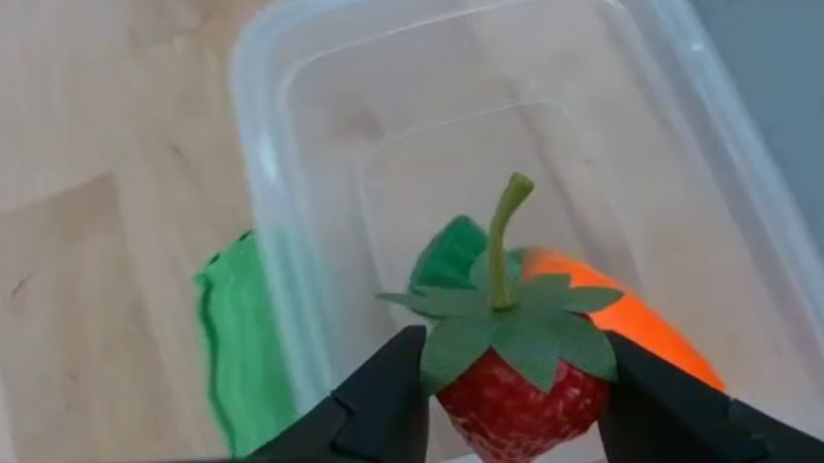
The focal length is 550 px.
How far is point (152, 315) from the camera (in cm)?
17.8
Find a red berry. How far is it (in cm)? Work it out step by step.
Pixel: (514, 420)
Edges: (487, 352), (561, 442)
Apparent size = sqrt((561 - 487)**2 + (442 - 352)**2) = 117 px
True size ~ 2.0 cm
Depth = focal length * true size / apparent size = 550 * 2.0 / 117 = 9.4 cm
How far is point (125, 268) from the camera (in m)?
0.182
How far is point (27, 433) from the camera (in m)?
0.168
